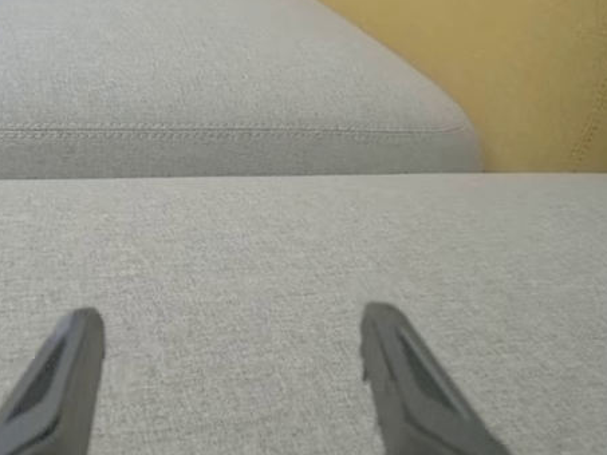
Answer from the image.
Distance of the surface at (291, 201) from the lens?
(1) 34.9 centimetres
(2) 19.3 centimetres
1
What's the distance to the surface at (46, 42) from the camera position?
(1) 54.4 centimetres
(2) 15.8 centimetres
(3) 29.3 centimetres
1
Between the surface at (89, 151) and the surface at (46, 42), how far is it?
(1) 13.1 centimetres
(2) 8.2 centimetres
1
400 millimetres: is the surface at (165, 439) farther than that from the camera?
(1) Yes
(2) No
2
